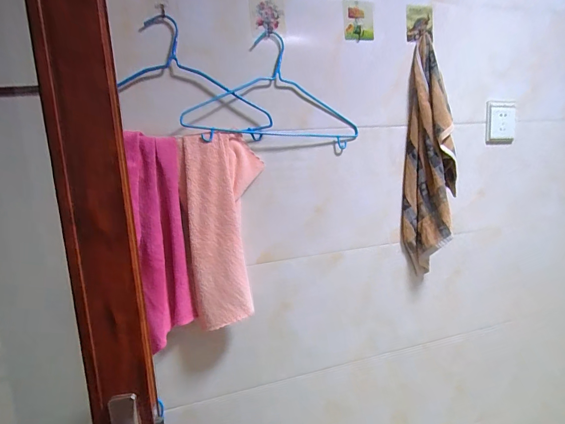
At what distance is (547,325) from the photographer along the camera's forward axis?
1.12 metres

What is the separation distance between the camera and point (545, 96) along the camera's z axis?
0.96 meters

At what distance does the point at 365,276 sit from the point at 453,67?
0.61 metres

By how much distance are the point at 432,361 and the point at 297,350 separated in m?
0.42

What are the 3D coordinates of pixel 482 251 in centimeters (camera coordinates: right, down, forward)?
(58.4, 11.6, 98.6)

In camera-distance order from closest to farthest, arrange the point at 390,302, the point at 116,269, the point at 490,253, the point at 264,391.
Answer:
the point at 116,269
the point at 264,391
the point at 390,302
the point at 490,253

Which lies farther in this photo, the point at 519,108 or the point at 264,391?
the point at 519,108

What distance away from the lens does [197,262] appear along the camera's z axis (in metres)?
0.67

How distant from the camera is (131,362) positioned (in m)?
0.47

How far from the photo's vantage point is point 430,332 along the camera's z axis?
0.95 meters

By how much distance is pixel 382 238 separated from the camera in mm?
861

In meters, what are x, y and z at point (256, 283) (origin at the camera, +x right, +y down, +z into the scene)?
(-0.061, 0.165, 0.784)

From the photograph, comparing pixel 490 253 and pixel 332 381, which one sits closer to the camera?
pixel 332 381

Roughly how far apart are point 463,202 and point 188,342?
78.1 cm

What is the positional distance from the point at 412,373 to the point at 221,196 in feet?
2.43

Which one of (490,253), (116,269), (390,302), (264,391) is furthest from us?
(490,253)

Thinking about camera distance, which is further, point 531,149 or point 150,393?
point 531,149

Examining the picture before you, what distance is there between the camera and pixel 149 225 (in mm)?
649

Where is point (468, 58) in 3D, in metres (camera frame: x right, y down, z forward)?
(0.496, -0.410, 0.903)

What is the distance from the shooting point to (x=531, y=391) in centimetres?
108.3

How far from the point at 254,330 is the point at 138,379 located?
36.0 centimetres

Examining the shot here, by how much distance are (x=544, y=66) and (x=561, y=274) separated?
667mm

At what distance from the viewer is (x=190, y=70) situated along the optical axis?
24.53 inches
